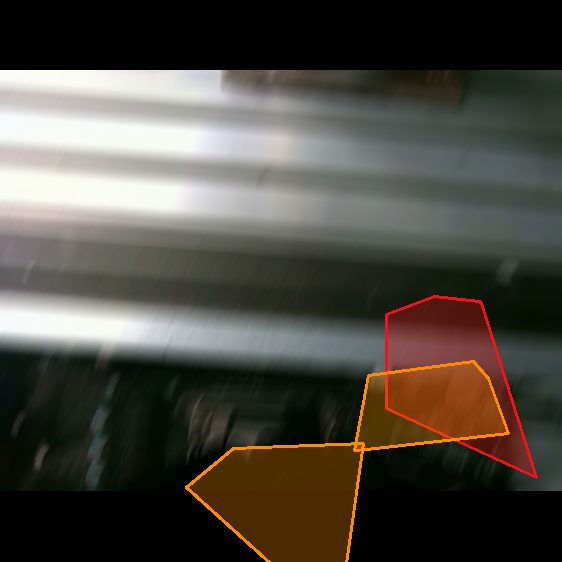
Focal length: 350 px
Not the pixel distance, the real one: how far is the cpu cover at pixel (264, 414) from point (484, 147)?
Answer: 226 mm
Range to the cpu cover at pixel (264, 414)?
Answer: 197 mm
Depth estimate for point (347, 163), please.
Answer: 233 mm
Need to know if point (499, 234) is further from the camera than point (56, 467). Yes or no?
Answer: Yes
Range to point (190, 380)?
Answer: 201 mm
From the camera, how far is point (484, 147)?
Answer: 235 mm
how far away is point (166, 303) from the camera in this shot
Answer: 55 mm
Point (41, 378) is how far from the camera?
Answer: 200 mm
